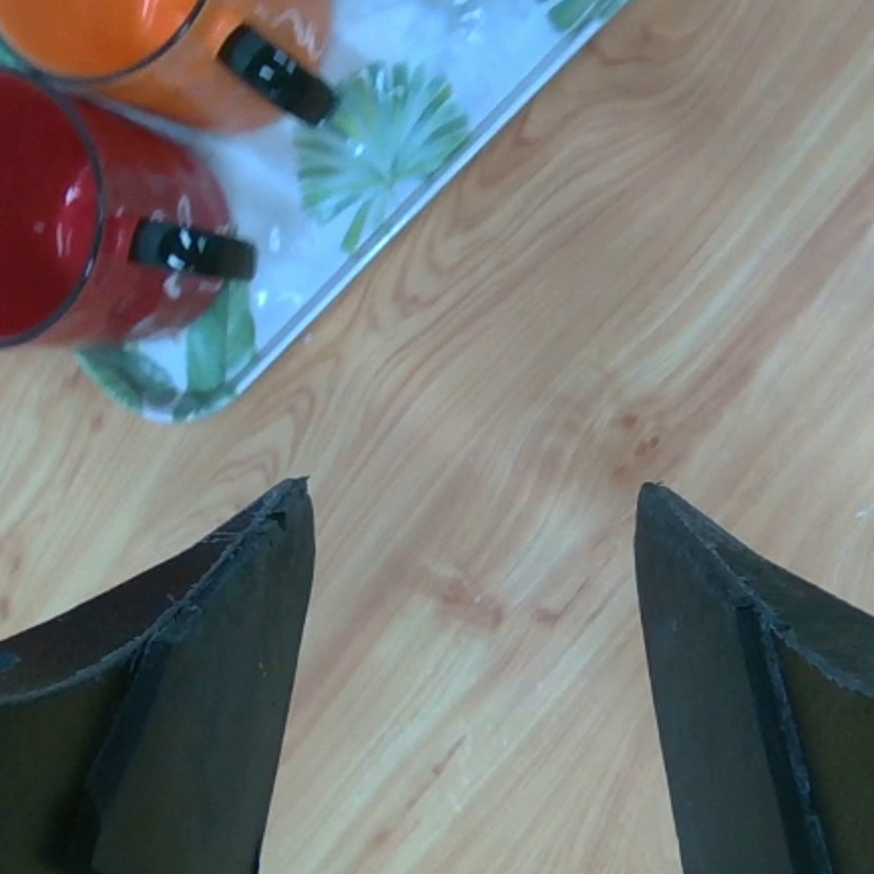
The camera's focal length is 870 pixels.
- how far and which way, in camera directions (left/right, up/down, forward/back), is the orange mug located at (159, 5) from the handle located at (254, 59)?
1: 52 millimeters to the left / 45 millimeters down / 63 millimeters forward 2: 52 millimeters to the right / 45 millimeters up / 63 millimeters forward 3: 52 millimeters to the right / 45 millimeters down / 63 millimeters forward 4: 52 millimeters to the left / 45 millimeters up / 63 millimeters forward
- 4: 52 millimeters to the left / 45 millimeters up / 63 millimeters forward
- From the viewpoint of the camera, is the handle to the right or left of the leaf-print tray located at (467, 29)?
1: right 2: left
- 2: left
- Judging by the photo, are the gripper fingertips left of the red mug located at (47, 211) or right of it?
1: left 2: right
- 2: right
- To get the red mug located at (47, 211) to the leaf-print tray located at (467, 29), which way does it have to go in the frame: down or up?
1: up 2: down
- 1: up
